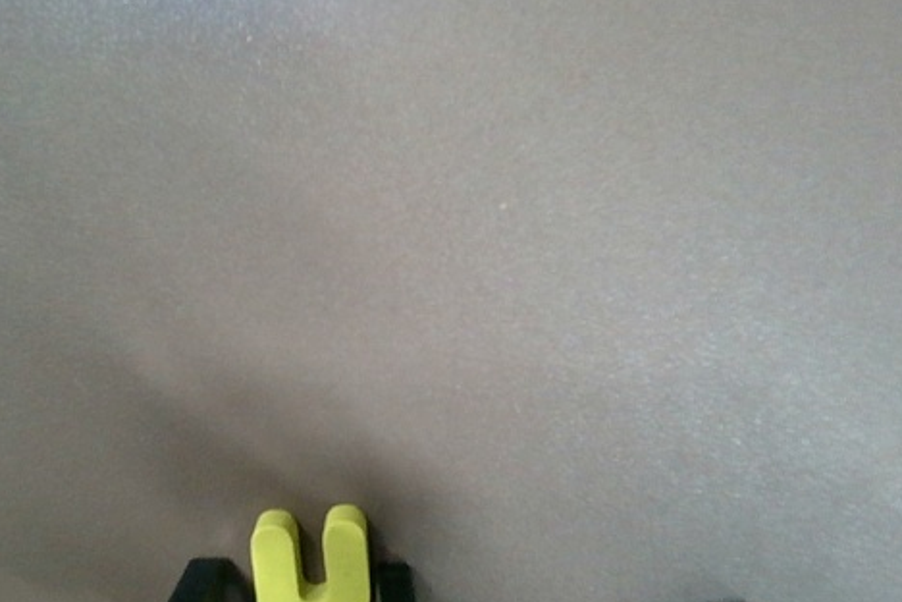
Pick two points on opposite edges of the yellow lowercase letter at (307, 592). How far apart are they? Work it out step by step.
Actual span ≈ 2.3 cm
Endpoints: (255, 597), (370, 587)
Span in the image = √((370 − 255)² + (597 − 587)²) = 115 px
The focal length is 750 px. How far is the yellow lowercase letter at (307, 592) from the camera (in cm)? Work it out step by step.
Depth = focal length × actual span ÷ span in the image = 750 × 2.3 ÷ 115 = 15.0 cm
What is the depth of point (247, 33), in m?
0.14
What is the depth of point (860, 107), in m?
0.14
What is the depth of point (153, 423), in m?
0.15
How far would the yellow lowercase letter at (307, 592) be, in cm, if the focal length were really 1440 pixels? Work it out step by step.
Depth = focal length × actual span ÷ span in the image = 1440 × 2.3 ÷ 115 = 28.8 cm
